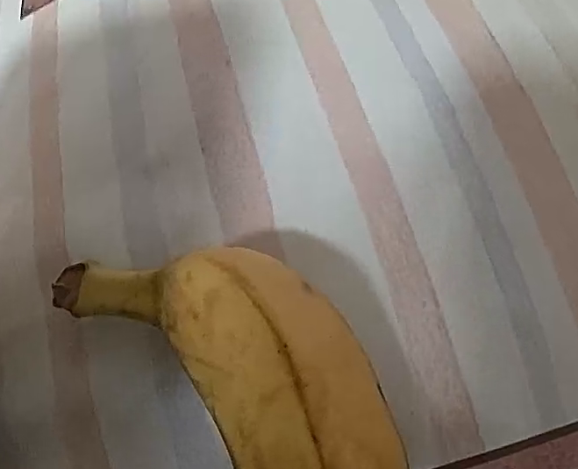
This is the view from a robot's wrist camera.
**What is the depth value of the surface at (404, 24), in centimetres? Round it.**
16

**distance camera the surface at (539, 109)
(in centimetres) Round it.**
14

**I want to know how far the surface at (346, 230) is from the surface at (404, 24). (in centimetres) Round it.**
7

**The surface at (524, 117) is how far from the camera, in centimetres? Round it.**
14

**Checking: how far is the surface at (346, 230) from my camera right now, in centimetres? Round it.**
14

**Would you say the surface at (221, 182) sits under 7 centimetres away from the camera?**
no

